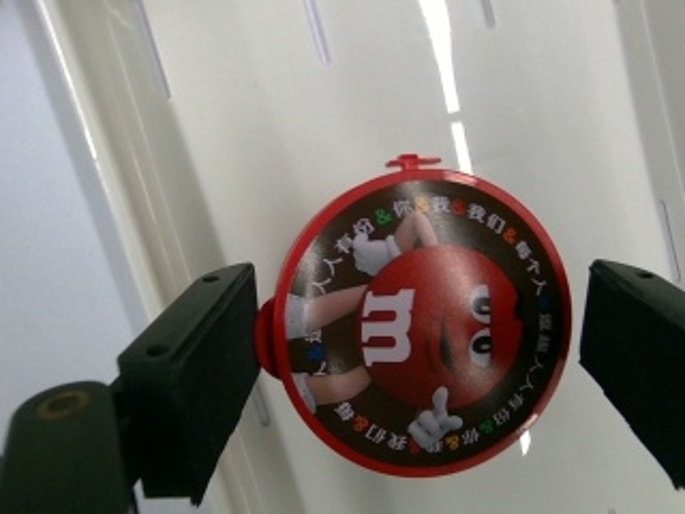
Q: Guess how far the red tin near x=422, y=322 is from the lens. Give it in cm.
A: 7.9 centimetres
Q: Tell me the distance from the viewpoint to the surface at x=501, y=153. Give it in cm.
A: 17.2 centimetres
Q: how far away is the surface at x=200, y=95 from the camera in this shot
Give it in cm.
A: 16.0 centimetres
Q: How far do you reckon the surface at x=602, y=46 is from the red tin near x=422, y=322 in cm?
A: 16.1 centimetres
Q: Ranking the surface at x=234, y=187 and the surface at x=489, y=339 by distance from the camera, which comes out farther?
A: The surface at x=234, y=187
